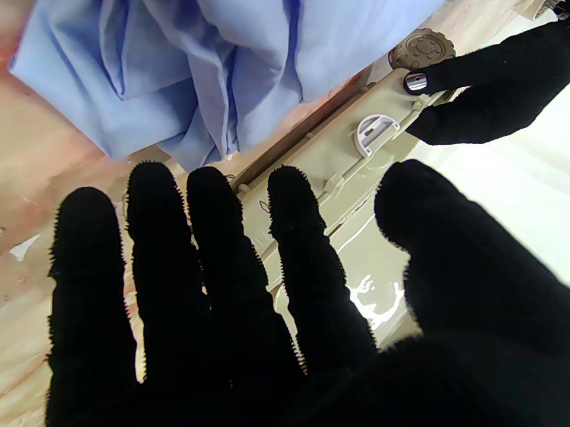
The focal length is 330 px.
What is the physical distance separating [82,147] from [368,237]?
16.94 inches

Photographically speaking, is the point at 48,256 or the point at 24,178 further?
the point at 48,256

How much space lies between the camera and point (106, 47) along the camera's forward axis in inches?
3.63

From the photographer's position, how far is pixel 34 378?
0.814 feet

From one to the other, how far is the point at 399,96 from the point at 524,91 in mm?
86

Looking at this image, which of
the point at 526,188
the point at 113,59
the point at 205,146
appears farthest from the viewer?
the point at 526,188

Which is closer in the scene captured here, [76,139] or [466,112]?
[76,139]

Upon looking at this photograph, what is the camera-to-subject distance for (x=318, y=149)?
0.263 meters

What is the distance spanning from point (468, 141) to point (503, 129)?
0.082ft

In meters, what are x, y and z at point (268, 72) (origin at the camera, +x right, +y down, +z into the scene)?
(-0.005, -0.044, 0.100)

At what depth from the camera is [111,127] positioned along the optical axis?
117 mm

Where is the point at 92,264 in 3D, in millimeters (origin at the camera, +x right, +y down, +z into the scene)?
(-55, 14, 87)

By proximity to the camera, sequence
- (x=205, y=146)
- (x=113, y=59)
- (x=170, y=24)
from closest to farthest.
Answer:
(x=170, y=24) → (x=113, y=59) → (x=205, y=146)

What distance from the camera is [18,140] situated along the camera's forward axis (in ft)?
0.361

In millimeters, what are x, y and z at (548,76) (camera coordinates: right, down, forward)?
(189, -99, 248)

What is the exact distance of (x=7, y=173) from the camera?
11.5 centimetres

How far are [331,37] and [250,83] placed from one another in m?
0.036

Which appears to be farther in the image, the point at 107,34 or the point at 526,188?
the point at 526,188

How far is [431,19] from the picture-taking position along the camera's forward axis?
1.176ft

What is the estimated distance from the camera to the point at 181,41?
78 millimetres

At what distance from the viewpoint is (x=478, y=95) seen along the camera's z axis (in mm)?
268

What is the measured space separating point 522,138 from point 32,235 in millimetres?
795

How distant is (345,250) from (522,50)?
0.309 metres
